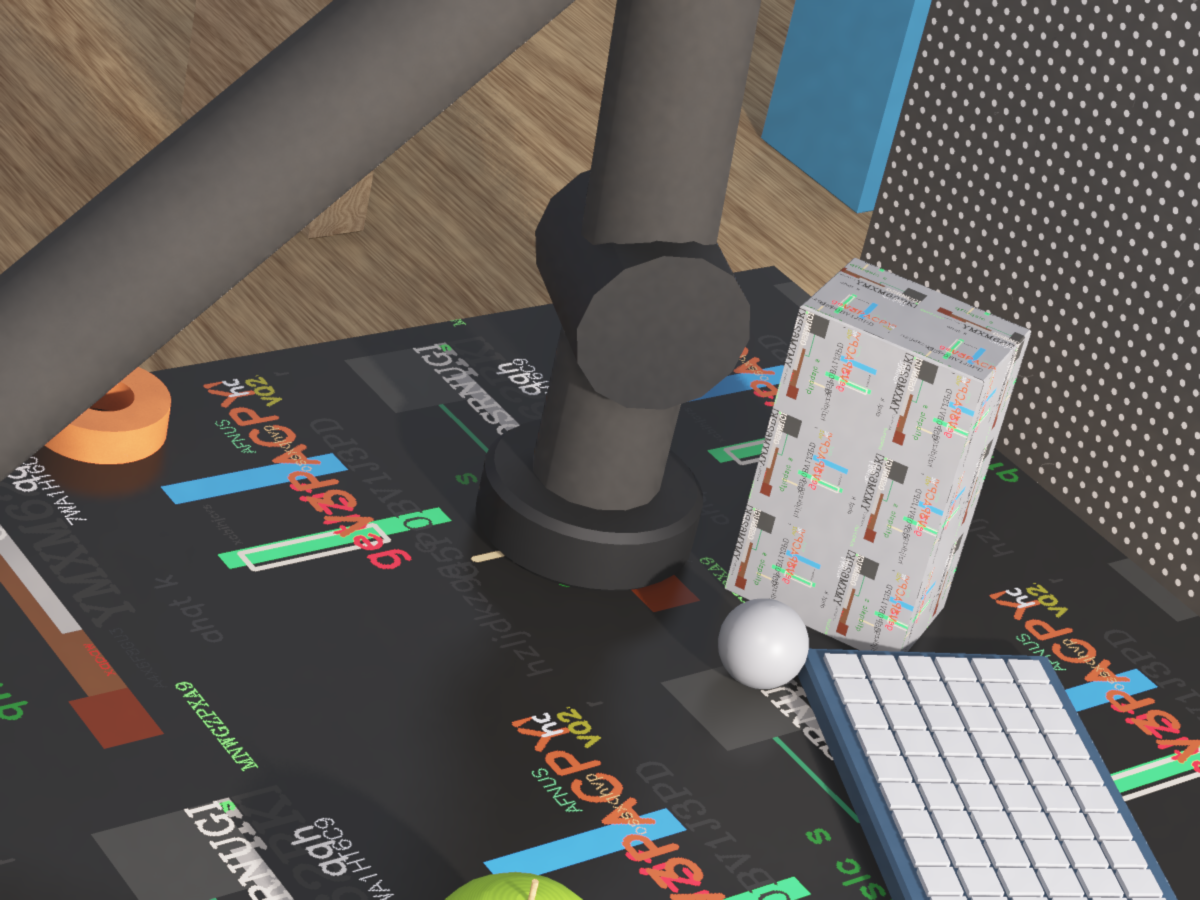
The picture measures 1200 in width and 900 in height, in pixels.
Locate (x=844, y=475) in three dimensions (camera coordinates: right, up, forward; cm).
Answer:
(11.6, -1.2, 141.0)

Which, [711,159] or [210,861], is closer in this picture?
[210,861]

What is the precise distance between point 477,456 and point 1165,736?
37.5 centimetres

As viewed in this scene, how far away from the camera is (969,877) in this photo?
1288 mm

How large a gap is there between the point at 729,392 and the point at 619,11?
0.354m

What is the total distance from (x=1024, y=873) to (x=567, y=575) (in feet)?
0.902

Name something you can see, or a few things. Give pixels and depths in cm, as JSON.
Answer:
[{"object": "box", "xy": [875, 456], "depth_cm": 139.8}]

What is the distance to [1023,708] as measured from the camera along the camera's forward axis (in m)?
1.404

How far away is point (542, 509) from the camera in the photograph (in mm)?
1433

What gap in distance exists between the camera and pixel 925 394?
1372 mm

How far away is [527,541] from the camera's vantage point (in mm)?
1437

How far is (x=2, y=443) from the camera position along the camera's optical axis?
46.88 inches

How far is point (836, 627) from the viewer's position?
1.447m

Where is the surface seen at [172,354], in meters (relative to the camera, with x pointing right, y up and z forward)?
(-0.399, 0.089, 2.766)

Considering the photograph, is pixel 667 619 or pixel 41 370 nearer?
pixel 41 370

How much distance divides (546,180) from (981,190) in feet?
4.975

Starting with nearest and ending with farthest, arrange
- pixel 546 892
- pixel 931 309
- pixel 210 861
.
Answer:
pixel 546 892 → pixel 210 861 → pixel 931 309

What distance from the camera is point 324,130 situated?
3.970 feet
